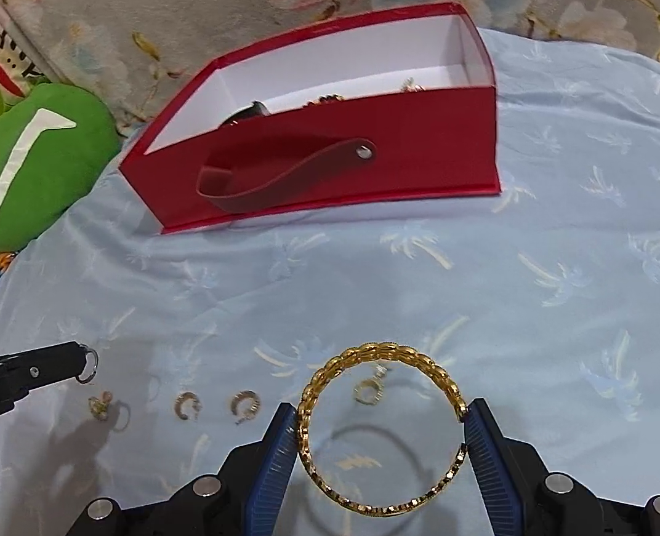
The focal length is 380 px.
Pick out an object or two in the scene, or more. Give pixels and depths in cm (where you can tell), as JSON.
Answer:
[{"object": "blue cloth", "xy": [627, 286], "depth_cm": 18.9}, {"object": "gold bangle", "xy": [380, 432]}]

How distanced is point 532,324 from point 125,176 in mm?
355

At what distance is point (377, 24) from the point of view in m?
0.39

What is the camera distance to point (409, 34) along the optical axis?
0.39 m

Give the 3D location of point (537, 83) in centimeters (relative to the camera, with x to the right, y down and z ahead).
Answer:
(22.9, -22.5, 36.0)

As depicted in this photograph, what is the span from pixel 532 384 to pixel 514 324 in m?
0.04

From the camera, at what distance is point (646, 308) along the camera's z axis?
174 mm

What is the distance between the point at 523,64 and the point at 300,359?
42.4cm

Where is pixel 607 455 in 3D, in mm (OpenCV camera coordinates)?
(131, 87, 130)

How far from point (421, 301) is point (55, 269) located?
1.544 ft

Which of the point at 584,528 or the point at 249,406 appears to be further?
the point at 249,406

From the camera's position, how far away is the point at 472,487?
143 millimetres

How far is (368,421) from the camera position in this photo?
18.2 centimetres

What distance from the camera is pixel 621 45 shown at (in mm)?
375

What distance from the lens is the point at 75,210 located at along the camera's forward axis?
0.53m

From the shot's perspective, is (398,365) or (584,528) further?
(398,365)

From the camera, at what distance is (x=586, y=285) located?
0.651ft

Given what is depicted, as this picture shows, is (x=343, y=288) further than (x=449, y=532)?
Yes
